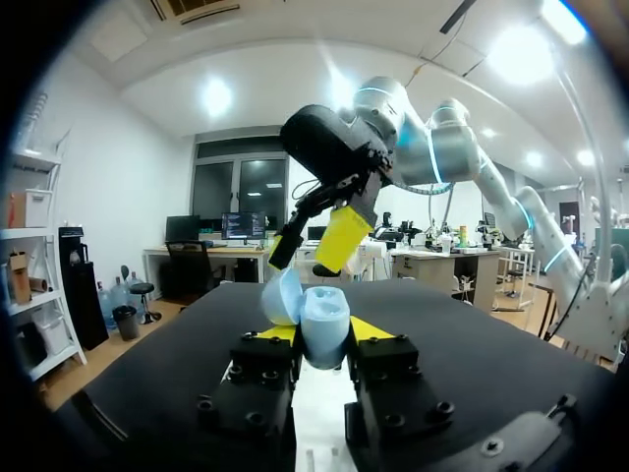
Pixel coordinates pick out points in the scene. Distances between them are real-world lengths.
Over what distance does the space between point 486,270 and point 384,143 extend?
198.9cm

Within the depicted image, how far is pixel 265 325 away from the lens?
0.35 meters

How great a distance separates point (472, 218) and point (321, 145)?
3.80 meters

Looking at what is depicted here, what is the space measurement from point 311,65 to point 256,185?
188.8 centimetres

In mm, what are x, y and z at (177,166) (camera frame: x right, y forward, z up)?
(-2266, 2470, 1140)

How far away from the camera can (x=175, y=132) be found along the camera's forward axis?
2239mm

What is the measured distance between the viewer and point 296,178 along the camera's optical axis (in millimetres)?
2835

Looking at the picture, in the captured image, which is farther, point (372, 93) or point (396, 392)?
point (372, 93)

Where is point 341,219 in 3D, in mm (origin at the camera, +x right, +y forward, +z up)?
(11, 133, 13)

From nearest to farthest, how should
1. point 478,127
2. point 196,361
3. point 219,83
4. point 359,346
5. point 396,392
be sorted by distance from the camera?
1. point 396,392
2. point 359,346
3. point 196,361
4. point 219,83
5. point 478,127

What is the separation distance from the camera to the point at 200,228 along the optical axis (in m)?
2.83

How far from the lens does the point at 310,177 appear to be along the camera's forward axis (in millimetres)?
2837

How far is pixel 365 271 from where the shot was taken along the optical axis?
4.298 ft

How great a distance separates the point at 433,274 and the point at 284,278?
166.5cm

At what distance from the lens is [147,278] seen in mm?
1908

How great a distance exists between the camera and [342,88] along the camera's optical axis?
6.193 ft

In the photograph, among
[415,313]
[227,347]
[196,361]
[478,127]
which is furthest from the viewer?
[478,127]

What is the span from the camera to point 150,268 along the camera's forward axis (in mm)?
1978

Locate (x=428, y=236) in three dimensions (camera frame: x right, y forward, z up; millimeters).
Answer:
(1370, 2453, 49)

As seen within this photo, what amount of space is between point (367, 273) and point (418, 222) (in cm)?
196.1

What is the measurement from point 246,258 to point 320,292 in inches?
86.81

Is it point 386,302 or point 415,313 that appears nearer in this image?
point 415,313

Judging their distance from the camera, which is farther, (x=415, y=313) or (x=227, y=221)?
(x=227, y=221)
